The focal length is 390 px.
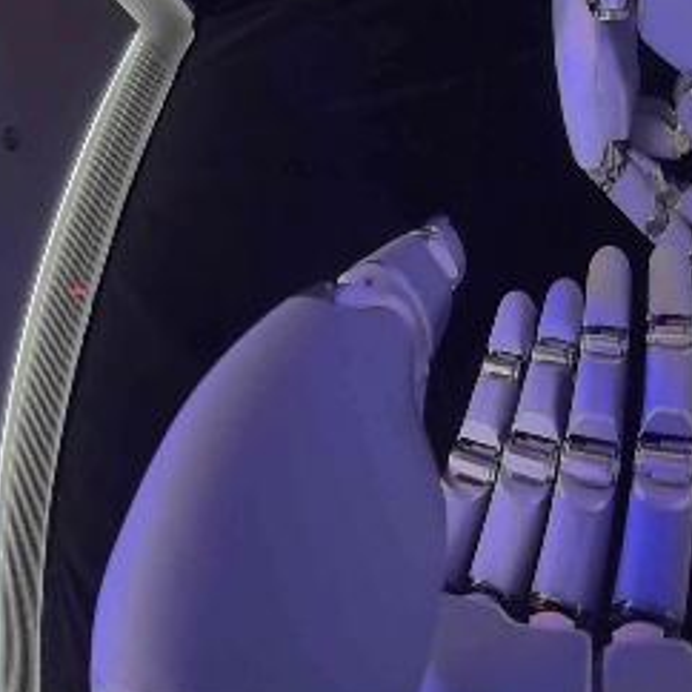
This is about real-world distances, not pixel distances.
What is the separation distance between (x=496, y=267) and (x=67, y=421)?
1436mm

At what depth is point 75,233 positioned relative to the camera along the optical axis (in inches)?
48.51

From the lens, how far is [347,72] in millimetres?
912

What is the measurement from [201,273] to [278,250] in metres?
0.259

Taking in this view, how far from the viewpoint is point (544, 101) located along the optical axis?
63.5 centimetres

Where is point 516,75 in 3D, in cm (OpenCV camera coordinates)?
(33.6, -44.9, 67.8)

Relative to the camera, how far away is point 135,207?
130.7cm

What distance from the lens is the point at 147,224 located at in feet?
4.000

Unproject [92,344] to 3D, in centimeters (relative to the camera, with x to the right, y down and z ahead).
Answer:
(-89.5, -1.2, 122.6)

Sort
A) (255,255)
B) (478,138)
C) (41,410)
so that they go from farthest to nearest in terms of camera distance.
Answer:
(41,410), (255,255), (478,138)

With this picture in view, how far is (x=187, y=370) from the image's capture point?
925mm

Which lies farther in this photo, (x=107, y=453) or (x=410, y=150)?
(x=107, y=453)

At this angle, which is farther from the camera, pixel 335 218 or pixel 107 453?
pixel 107 453

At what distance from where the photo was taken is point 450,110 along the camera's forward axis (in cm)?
73.2

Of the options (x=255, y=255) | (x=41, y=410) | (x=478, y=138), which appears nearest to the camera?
(x=478, y=138)

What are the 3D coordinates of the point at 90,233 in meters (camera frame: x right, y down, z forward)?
(-0.956, -0.339, 1.269)

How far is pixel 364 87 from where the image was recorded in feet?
2.845

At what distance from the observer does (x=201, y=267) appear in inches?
39.11

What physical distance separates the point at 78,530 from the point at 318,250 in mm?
1060

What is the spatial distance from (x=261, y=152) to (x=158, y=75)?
89.3cm

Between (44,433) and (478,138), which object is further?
(44,433)

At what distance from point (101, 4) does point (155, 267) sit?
3.464 ft

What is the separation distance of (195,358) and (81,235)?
0.781m
